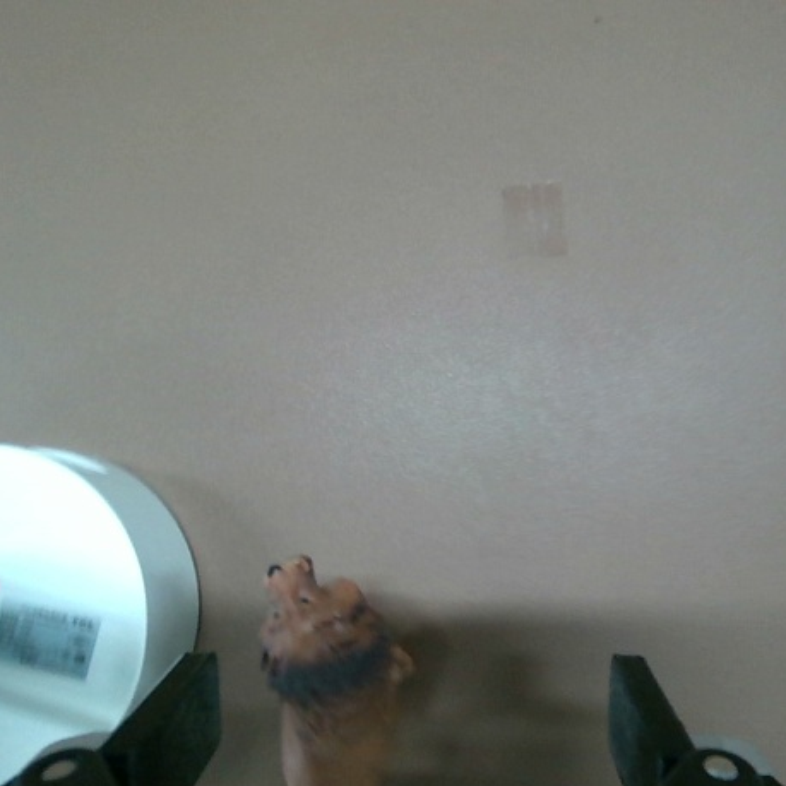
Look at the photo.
[INFO] the lion at column 326, row 687 L-R distance from jaws: 2.4 cm left.
[INFO] sideways move to the stand at column 26, row 634: 12.8 cm left.
[INFO] gripper approach offset of the stand at column 26, row 634: 4.6 cm.
[INFO] end effector to the lion at column 326, row 687 axial: 0.8 cm.
